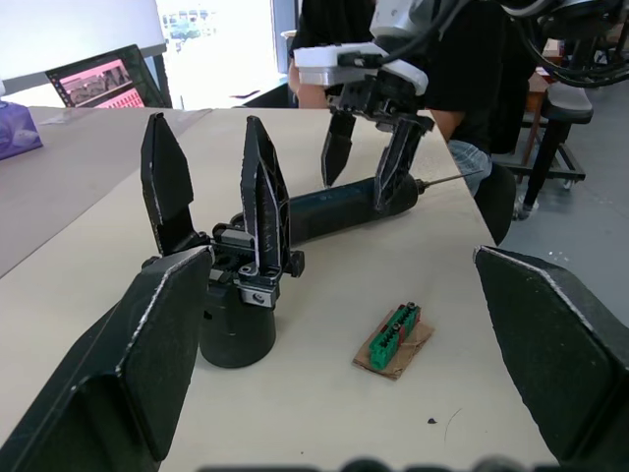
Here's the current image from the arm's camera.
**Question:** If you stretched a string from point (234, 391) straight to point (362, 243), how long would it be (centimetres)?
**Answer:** The direct distance between point (234, 391) and point (362, 243) works out to 16.3 centimetres.

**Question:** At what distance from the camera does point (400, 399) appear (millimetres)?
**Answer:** In camera coordinates, point (400, 399) has a depth of 204 millimetres.

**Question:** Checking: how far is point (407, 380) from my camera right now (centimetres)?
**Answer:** The distance from the camera to point (407, 380) is 21.5 centimetres.

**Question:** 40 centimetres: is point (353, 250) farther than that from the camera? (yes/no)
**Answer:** No

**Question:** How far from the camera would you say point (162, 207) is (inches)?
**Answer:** Seen from the camera, point (162, 207) lies at a depth of 7.6 inches.

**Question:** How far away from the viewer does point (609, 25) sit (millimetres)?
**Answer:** From the lens, point (609, 25) is about 270 millimetres away.

